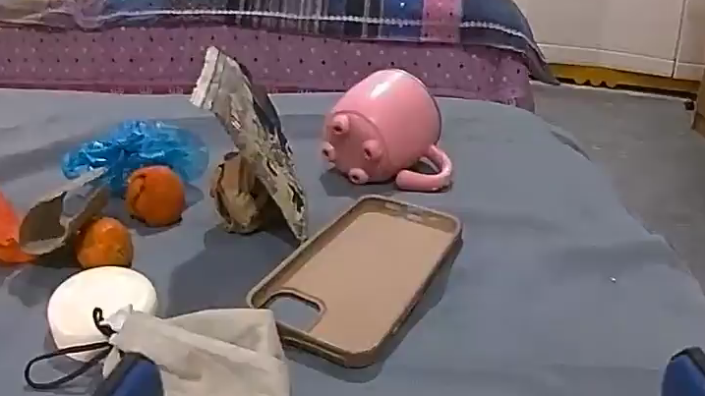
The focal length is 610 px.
Question: will need to grip the pink pig mug located at [382, 128], how wide is it
Options: 5 cm | 16 cm | 9 cm
Answer: 9 cm

